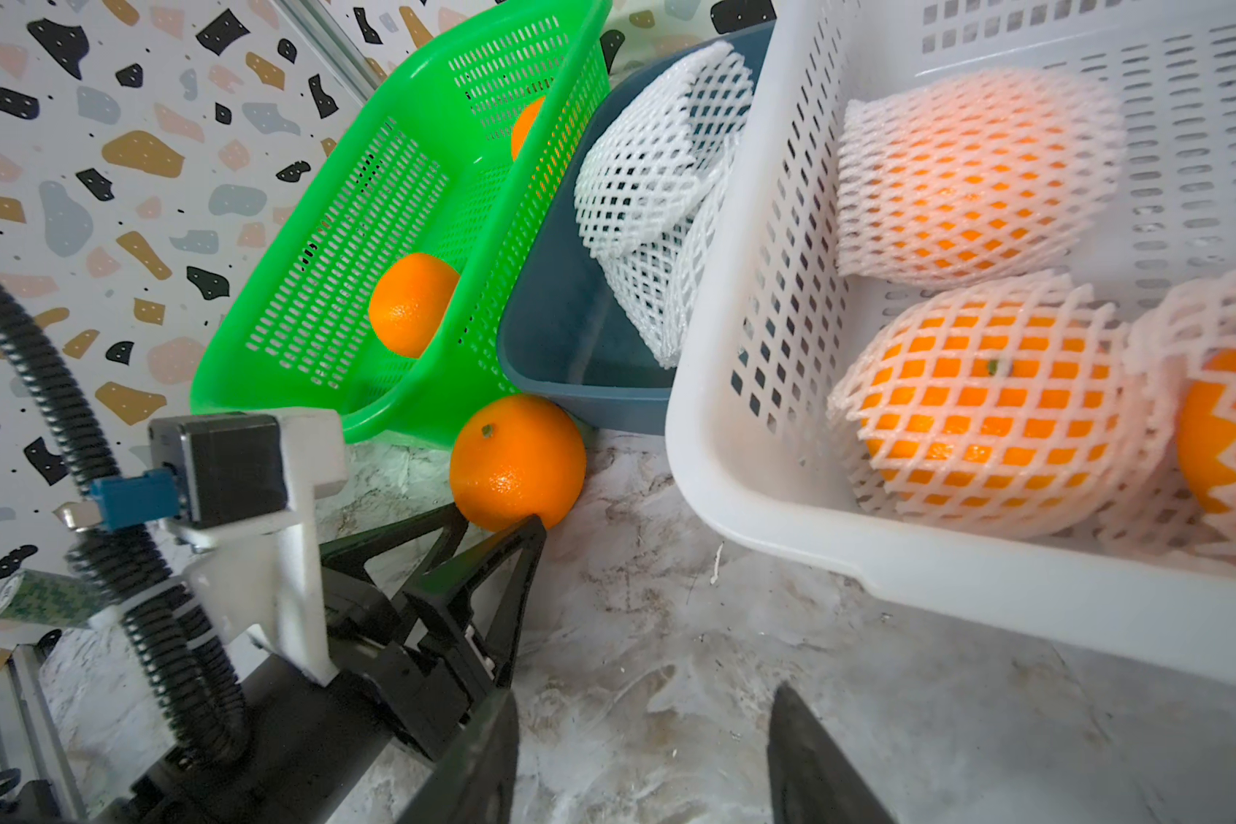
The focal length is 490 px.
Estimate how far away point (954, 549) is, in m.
0.109
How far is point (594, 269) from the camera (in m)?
0.340
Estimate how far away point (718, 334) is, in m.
0.162
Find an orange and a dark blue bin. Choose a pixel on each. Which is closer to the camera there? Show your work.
Orange: pixel (518, 448), depth ≈ 24.9 cm
Dark blue bin: pixel (572, 351), depth ≈ 31.9 cm
Compare the depths: 24.9 < 31.9
Answer: orange
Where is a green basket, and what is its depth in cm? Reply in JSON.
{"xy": [421, 184], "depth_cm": 48.3}
